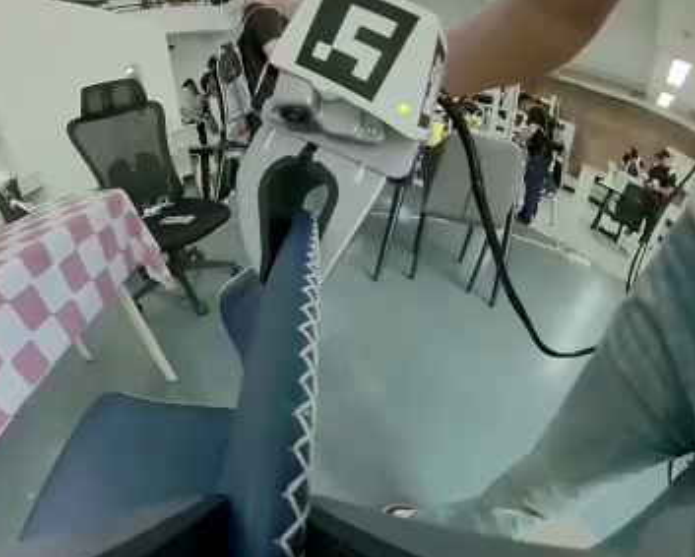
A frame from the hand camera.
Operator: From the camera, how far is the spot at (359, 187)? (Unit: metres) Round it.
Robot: 0.20 metres
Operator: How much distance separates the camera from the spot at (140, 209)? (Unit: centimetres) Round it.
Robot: 134 centimetres
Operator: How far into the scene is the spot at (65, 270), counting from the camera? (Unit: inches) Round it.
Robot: 18 inches
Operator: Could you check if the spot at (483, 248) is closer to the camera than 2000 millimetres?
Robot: yes
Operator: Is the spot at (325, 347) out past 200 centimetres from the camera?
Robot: no
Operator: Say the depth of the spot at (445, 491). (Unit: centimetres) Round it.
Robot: 80 centimetres
